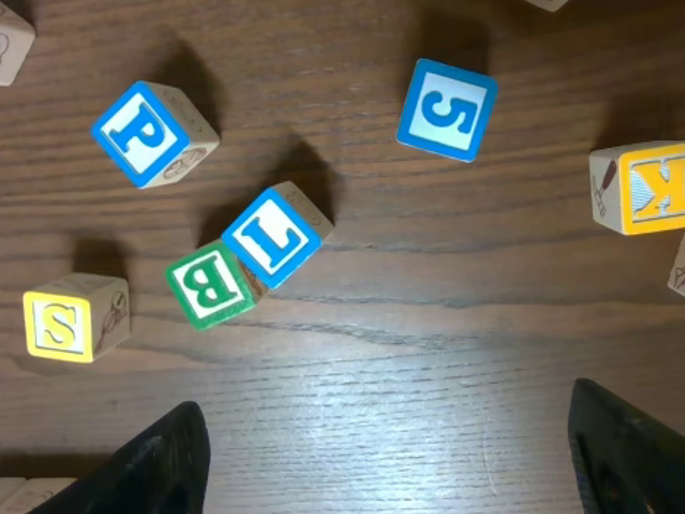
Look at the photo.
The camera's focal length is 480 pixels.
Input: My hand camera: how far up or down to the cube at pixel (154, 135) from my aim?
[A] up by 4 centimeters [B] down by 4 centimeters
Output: A
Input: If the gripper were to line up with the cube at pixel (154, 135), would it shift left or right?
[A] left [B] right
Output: A
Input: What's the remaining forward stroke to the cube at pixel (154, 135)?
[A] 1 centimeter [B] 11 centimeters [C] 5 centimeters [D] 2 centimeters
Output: B
